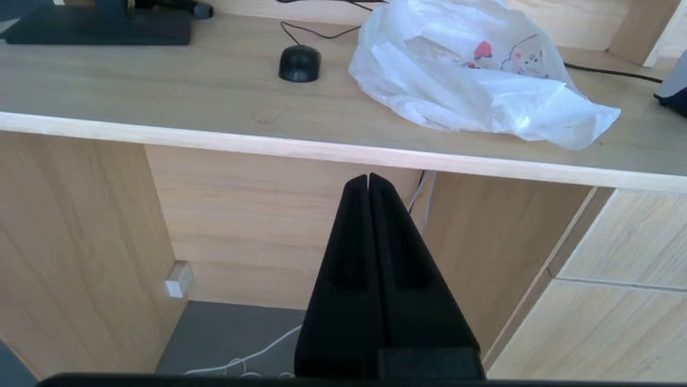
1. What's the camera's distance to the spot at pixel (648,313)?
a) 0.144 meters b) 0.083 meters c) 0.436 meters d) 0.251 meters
c
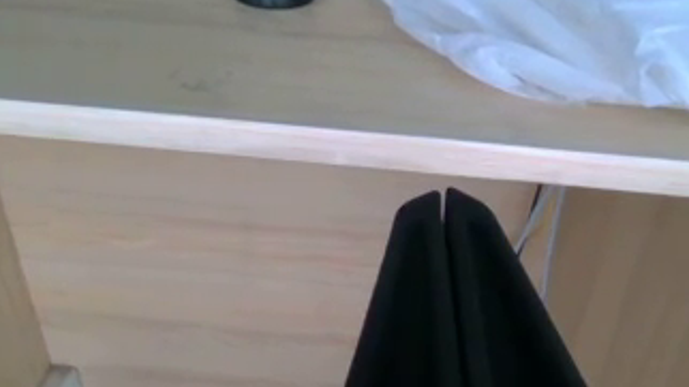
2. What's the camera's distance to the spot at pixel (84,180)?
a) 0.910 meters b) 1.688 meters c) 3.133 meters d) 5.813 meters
a
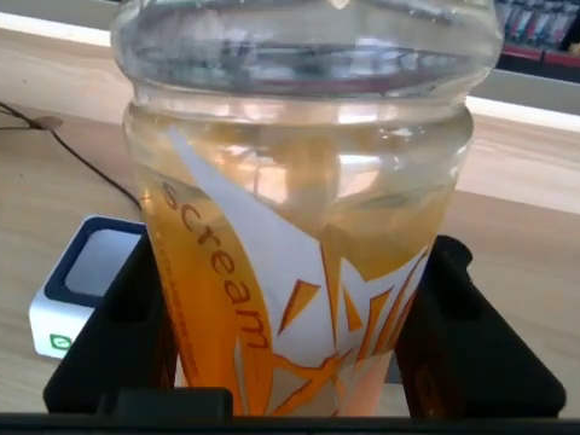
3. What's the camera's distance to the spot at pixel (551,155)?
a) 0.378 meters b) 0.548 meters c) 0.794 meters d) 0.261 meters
b
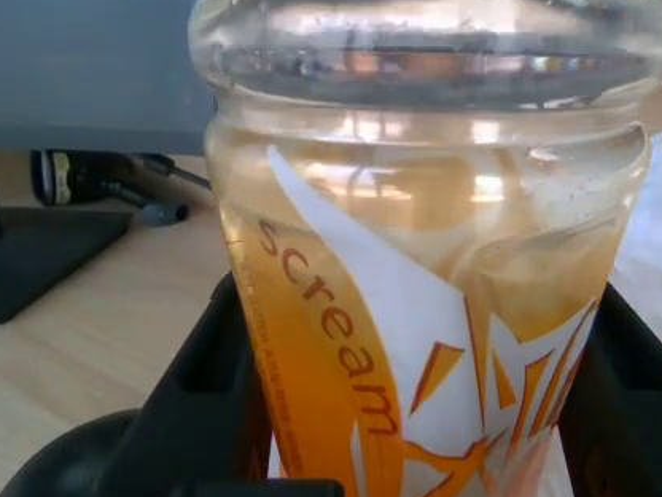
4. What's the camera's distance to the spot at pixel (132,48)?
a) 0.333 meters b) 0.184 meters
a
